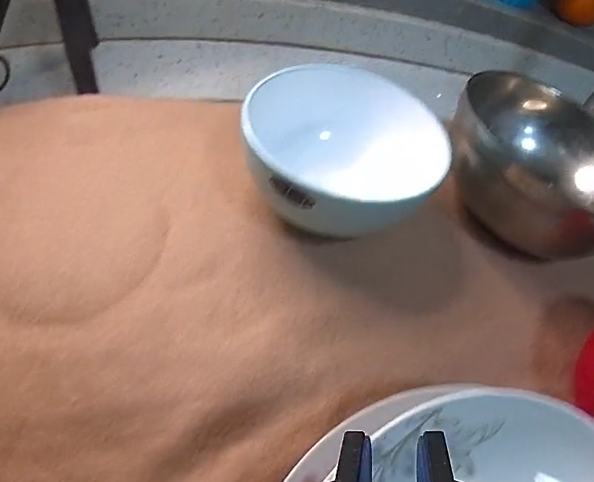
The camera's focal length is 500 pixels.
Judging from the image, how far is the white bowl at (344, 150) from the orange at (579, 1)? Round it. 41 centimeters
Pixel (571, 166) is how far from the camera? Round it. 32 centimeters
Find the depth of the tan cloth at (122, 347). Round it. 22 centimeters
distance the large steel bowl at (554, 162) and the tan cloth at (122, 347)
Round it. 30 centimeters
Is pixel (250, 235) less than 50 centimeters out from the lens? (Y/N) Y
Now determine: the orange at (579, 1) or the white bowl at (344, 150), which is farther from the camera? the orange
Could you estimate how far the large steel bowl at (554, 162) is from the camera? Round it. 32 centimeters
